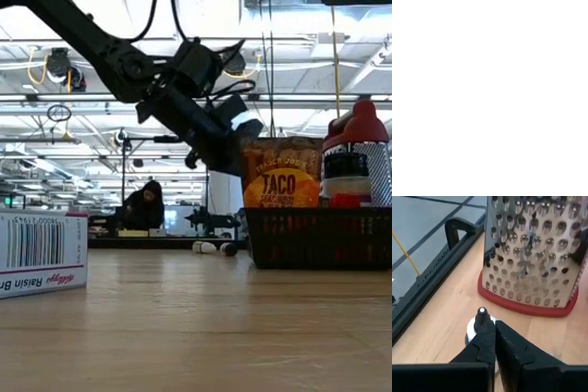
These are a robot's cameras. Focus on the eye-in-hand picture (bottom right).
Q1. Are my fingertips within 200 millimeters of the grater seen at (540, 250)? Answer yes or no.
A1. Yes.

